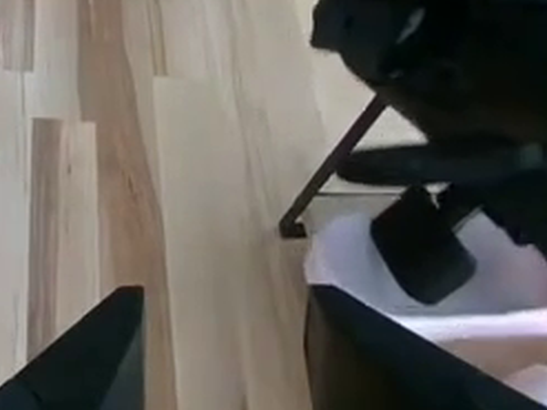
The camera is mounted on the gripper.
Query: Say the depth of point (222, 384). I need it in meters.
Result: Approx. 0.441 m
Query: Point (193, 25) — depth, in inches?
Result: Approx. 22.8 in
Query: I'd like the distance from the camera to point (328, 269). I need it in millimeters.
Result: Approx. 432 mm
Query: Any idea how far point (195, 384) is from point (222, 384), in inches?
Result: Approx. 0.7 in
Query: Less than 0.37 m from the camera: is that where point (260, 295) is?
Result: No
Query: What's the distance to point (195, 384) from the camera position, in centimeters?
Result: Approx. 43.4 cm
